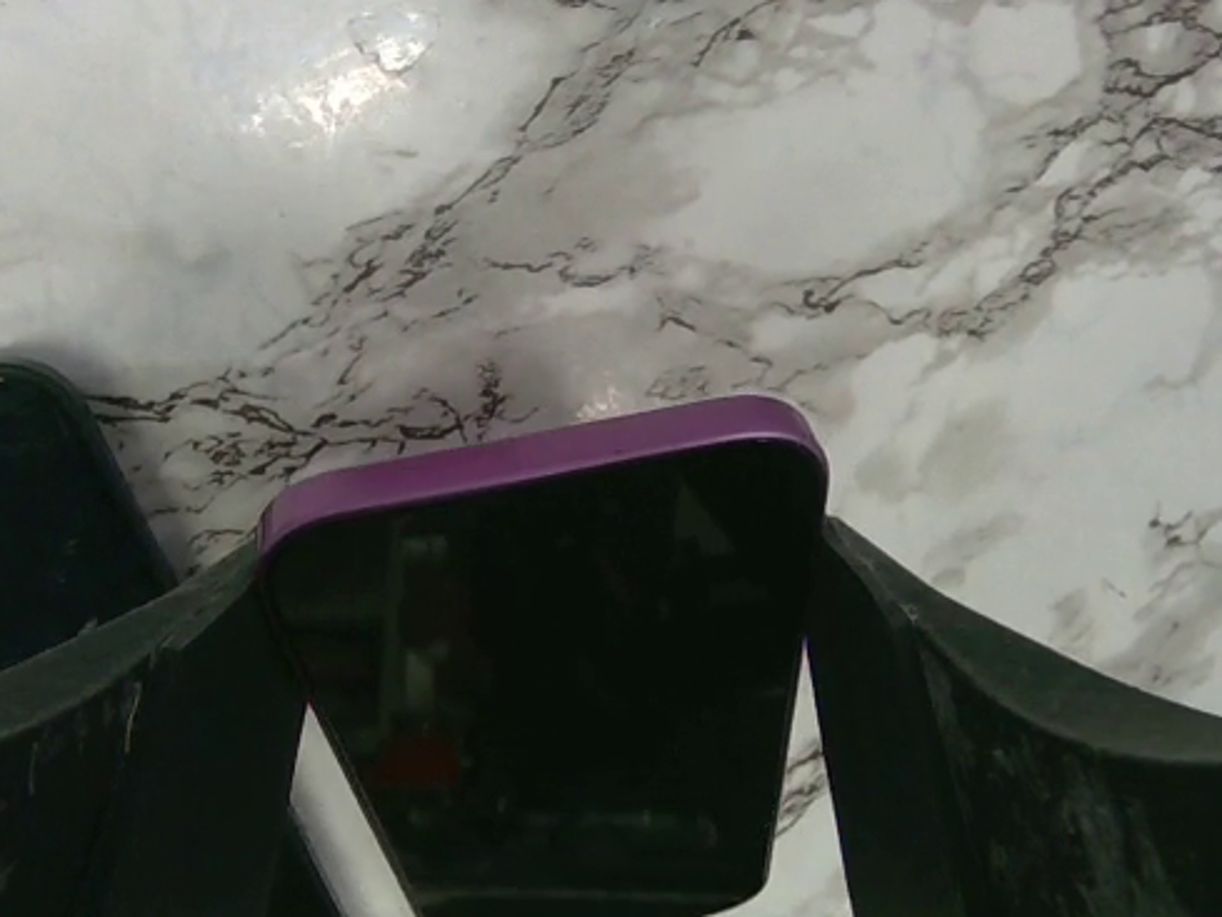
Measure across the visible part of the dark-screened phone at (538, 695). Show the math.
Real size ≈ 6.7 cm
Edges: (329, 736), (800, 645)
Size in the image = √((800 - 329)² + (736 - 645)²) = 480 px
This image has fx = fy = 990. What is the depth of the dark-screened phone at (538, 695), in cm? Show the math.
Depth = focal length × real size / size in the image = 990 × 6.7 / 480 = 13.8 cm
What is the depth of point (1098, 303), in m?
0.240
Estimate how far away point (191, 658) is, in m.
0.098
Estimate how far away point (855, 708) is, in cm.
11.6
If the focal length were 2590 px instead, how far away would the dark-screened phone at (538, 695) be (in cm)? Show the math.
Depth = focal length × real size / size in the image = 2590 × 6.7 / 480 = 36.2 cm
